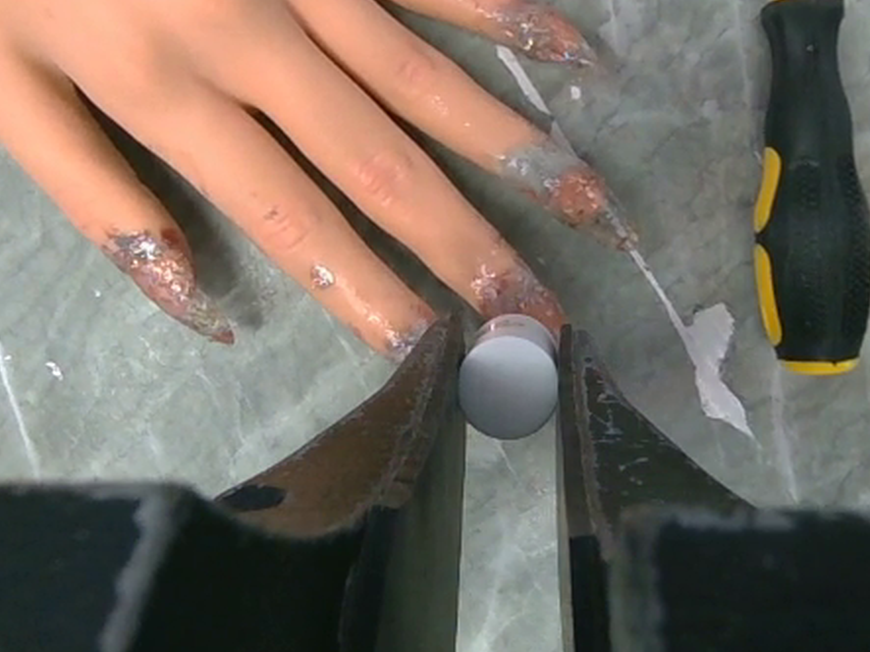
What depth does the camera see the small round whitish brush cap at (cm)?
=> 12.5 cm.
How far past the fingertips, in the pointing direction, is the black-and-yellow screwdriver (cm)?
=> 3.9 cm.
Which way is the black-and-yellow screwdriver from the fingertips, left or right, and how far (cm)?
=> 6.0 cm right.
